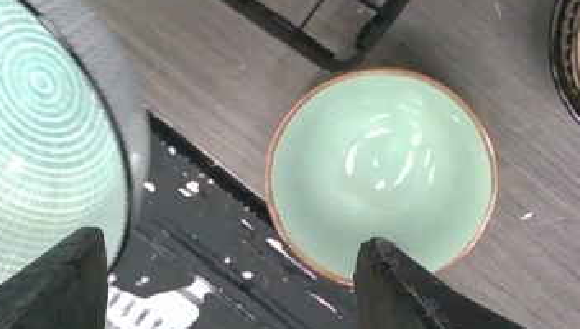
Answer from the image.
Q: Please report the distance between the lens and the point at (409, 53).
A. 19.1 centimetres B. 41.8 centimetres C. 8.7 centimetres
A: B. 41.8 centimetres
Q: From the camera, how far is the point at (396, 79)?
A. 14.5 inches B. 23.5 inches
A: A. 14.5 inches
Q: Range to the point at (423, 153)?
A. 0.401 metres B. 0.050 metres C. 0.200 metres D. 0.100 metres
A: A. 0.401 metres
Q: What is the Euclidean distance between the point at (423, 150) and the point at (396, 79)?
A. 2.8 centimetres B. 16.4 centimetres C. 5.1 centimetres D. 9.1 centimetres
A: C. 5.1 centimetres
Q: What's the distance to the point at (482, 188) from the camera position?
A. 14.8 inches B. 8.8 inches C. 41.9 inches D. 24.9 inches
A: A. 14.8 inches
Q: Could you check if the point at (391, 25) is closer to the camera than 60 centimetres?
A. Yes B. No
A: A. Yes
